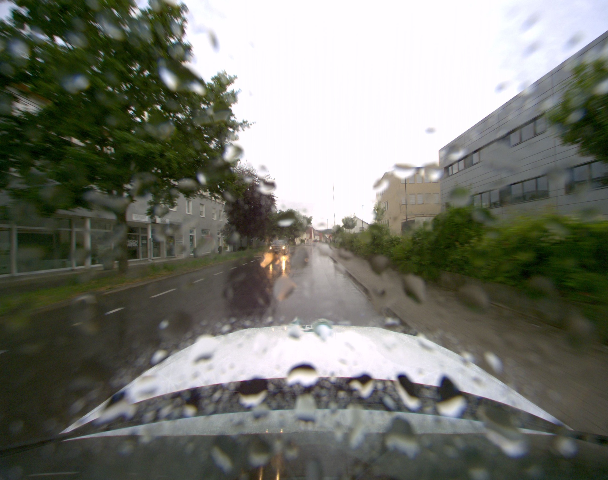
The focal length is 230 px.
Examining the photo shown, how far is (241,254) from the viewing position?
21.0 m

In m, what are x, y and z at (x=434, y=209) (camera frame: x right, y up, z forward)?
(19.83, 4.52, 35.64)

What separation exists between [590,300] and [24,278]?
18.2 m

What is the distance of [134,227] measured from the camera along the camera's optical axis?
69.5 feet

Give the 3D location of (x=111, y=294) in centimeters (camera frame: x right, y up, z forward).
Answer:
(-569, -160, 658)

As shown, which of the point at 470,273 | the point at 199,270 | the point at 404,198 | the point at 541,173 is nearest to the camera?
the point at 470,273

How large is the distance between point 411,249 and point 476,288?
288 cm

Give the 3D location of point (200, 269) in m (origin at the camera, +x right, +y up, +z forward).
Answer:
(-5.71, -1.59, 12.04)

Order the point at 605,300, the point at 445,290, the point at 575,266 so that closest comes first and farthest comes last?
1. the point at 605,300
2. the point at 575,266
3. the point at 445,290

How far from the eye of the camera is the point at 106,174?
636 cm

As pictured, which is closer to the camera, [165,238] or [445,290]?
[445,290]

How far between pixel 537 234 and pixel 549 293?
0.90 meters

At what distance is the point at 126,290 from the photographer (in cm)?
702

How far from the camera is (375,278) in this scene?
793cm

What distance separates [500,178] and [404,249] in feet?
54.0

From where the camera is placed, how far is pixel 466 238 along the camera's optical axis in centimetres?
566

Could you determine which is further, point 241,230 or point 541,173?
point 241,230

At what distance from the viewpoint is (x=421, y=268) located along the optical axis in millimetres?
7227

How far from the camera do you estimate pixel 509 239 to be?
3.90 meters

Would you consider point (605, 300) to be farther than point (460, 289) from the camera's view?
No

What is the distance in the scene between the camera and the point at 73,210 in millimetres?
6221

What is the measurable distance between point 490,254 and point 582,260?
1589mm

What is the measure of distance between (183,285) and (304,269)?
18.1 feet
